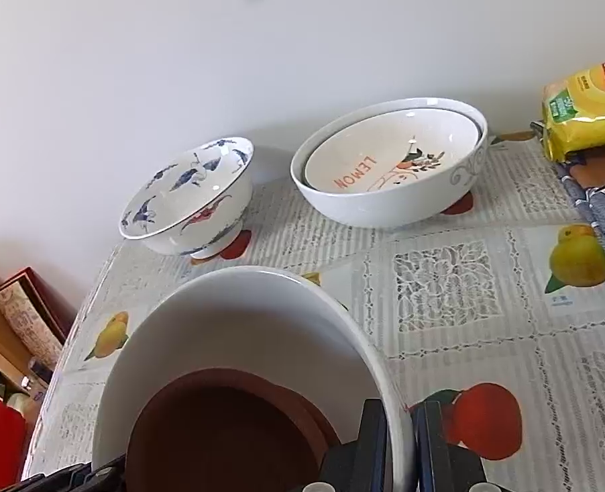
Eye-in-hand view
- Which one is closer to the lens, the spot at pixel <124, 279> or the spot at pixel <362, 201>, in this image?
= spot at pixel <362, 201>
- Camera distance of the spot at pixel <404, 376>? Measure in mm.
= 267
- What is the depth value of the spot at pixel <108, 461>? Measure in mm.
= 128
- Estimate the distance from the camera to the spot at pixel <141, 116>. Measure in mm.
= 534
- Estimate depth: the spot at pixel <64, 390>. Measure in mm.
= 416
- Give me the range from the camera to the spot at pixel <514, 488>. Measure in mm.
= 180
